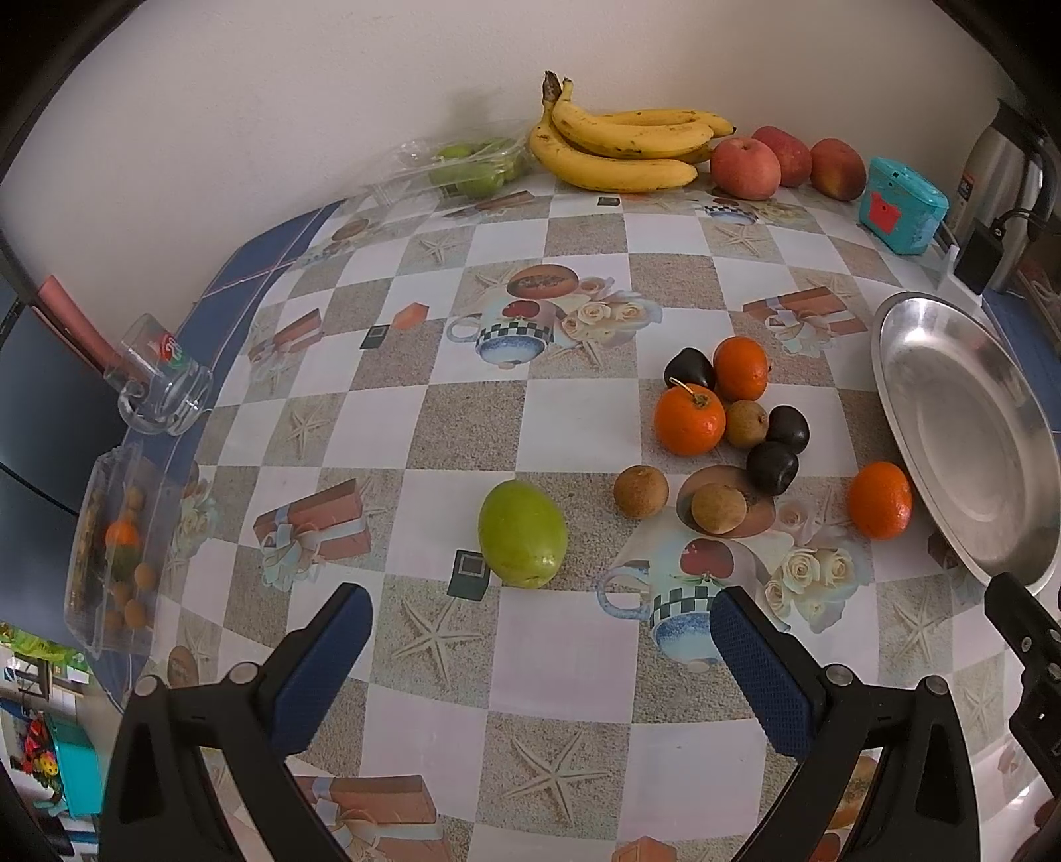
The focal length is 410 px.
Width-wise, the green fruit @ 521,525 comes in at 4.5 cm.
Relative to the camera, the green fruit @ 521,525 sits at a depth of 16.7 cm.
